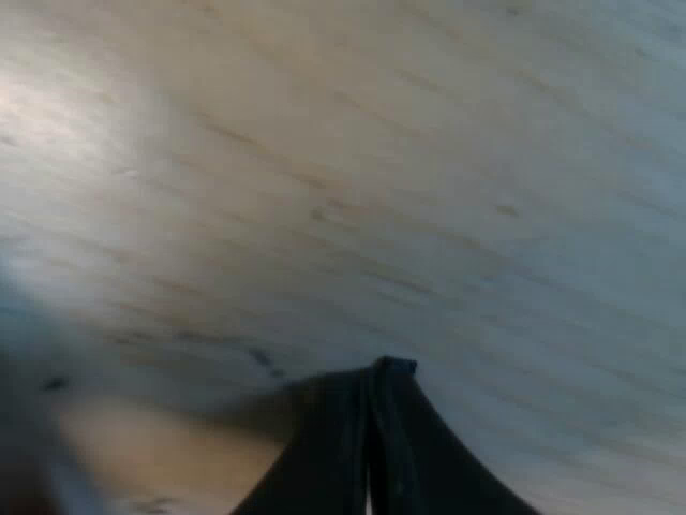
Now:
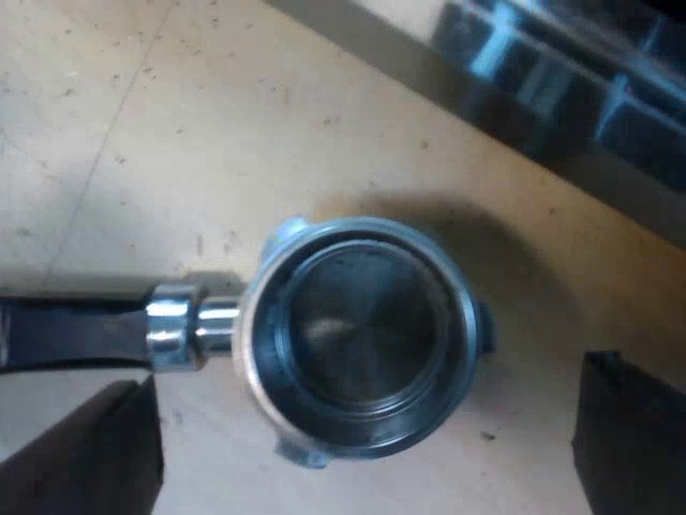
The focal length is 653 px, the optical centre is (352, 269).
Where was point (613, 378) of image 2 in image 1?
on the gripper
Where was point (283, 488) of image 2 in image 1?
out of view
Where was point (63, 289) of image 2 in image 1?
out of view
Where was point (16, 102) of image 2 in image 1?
out of view
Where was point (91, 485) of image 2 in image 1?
on the gripper
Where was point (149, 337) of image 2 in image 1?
out of view
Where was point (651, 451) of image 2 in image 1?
on the gripper
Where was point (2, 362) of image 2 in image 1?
out of view
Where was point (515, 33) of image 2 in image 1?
out of view
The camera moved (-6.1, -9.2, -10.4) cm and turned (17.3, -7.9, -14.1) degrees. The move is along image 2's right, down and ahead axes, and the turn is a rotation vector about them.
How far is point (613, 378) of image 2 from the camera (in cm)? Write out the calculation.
In image 1: it moves with the camera, so can't triangulate
Depth ≈ 9.3 cm
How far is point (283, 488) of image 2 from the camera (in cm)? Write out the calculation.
In image 1: out of view, so can't triangulate
Depth ≈ 20.7 cm
